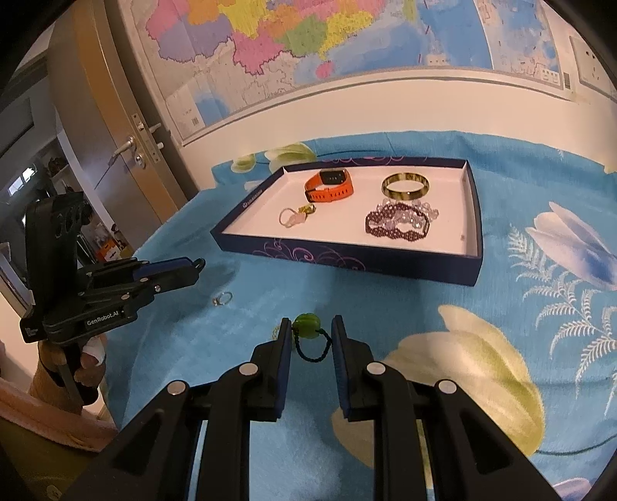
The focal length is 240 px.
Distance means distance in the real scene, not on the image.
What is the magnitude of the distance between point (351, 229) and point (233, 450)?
0.758 ft

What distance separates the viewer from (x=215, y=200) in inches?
18.00

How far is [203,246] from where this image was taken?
1.083 feet

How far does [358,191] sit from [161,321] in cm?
30.1

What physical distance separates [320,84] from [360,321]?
1.282ft

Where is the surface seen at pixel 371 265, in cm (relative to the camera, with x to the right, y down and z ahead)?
(5.1, -0.1, 19.1)

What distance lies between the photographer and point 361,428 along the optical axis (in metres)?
0.11

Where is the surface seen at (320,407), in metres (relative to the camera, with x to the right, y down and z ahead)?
(0.006, 0.089, 0.131)

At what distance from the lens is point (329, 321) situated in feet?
0.58

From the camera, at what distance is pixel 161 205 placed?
613 mm

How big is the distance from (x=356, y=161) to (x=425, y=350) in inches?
10.95

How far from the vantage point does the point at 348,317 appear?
0.17 meters

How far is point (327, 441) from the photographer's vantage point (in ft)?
0.37

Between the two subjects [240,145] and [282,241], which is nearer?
[282,241]

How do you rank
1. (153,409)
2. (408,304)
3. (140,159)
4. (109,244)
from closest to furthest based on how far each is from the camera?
(153,409) → (408,304) → (140,159) → (109,244)

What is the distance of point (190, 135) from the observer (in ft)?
1.77

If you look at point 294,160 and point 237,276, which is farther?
point 294,160

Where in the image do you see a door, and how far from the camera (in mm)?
(127, 146), 436 mm
